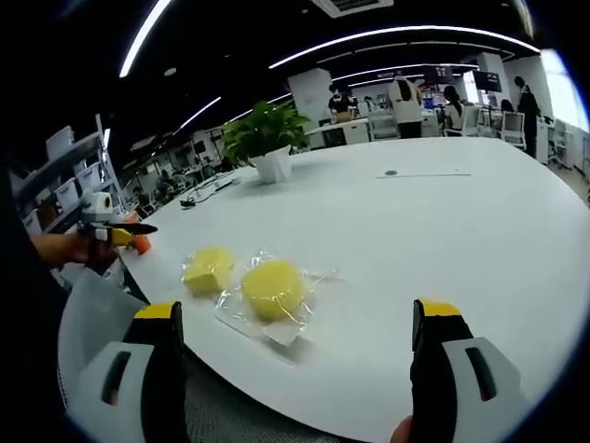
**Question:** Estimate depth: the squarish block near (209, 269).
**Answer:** around 0.307m

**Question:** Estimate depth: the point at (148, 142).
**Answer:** around 4.427m

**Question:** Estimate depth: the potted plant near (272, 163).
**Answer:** around 0.733m

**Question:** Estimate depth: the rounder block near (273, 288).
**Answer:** around 0.228m

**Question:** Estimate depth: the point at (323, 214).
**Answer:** around 0.441m

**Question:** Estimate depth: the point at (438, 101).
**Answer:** around 2.006m

